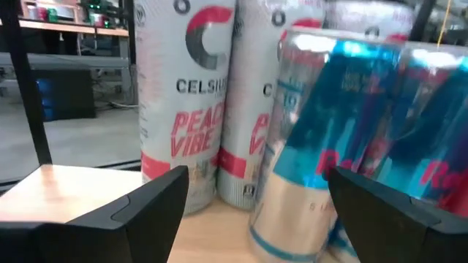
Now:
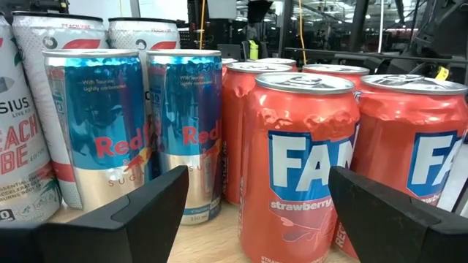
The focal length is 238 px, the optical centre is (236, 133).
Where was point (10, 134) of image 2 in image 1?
[207, 115]
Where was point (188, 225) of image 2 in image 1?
out of view
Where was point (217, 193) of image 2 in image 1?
hidden
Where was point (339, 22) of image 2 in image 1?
out of view
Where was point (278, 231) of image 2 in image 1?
out of view
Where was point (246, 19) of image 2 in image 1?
hidden
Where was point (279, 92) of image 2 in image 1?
out of view
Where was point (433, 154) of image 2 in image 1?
out of view
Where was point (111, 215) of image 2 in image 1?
on the gripper
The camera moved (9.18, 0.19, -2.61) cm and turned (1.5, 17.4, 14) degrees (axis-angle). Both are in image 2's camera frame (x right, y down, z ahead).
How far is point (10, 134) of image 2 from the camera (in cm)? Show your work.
Same point in image 1: (207, 115)
Lens distortion: small
Without the rotation = (207, 115) rotated by (-1.5, -17.4, -14) degrees = (126, 137)
Shift in x = 126 - 10 = 116 px
Pixels from centre = 126 - 236 = -110 px
Depth = (focal length × move right - pixels from centre × move ahead) / shift = (238 × 9.18 - (-110) × (-2.61)) / 116 = (2184.84 - 287.1) / 116 = 1897.74 / 116 = 16.4 cm
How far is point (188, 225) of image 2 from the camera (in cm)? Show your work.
Same point in image 1: out of view, so can't triangulate
Depth by eye ≈ 19.0 cm
